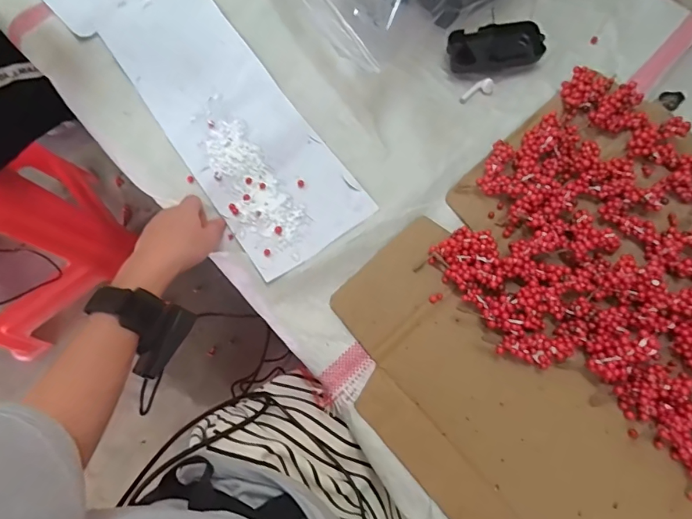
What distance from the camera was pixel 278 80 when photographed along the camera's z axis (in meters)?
0.529

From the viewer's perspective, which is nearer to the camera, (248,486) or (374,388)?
(248,486)

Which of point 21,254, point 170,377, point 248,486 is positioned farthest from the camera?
point 21,254

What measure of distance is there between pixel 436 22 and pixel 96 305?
1.540 feet

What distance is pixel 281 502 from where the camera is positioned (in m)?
0.381

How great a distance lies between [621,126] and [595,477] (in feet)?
1.198

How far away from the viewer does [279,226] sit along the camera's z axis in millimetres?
484

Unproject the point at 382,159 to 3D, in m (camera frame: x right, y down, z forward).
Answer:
(0.042, -0.114, 0.498)

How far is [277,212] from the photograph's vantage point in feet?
1.606

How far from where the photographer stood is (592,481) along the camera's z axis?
397 mm

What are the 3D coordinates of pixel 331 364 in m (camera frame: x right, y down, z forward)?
(-0.015, 0.106, 0.441)

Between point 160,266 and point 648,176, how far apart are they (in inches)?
20.01

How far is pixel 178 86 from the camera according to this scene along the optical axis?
0.529m

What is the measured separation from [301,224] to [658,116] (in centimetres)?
42.7

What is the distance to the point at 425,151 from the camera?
0.500 m

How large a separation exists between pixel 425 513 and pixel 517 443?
0.107 m

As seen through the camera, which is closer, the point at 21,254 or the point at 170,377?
the point at 170,377

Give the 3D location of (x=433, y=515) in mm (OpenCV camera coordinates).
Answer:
(80, 233, 397)

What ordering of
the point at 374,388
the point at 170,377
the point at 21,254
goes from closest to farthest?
the point at 374,388, the point at 170,377, the point at 21,254

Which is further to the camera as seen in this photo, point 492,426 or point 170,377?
point 170,377

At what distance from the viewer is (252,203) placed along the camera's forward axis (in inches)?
19.38

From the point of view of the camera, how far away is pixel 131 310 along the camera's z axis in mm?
359

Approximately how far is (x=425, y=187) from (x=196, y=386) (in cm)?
79.3
